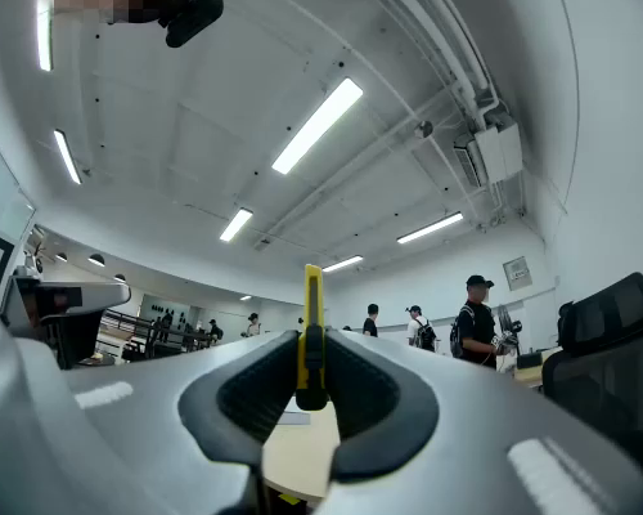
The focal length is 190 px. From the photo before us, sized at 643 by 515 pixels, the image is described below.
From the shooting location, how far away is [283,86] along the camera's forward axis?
5.890ft

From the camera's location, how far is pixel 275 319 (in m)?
6.264

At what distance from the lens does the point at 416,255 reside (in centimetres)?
492.5

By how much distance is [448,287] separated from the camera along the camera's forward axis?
13.601 feet

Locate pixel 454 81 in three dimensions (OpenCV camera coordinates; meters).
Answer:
(1.297, -1.601, 1.197)

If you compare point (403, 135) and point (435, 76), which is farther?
point (403, 135)

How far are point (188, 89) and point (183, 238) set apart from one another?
3.342 metres

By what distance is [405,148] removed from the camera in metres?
2.285

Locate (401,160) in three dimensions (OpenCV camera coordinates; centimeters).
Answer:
(126.3, -147.1, 266.3)

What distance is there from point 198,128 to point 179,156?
2.623 ft

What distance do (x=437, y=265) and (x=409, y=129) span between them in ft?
11.199

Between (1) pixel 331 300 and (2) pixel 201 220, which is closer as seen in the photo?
(2) pixel 201 220

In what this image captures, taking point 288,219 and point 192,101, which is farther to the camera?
point 288,219

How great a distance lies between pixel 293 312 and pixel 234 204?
4.039 m

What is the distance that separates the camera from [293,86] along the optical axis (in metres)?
1.796

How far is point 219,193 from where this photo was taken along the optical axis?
3507 millimetres

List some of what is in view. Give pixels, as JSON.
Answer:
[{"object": "knife", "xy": [313, 328]}]

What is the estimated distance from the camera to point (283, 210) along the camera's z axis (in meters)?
3.983
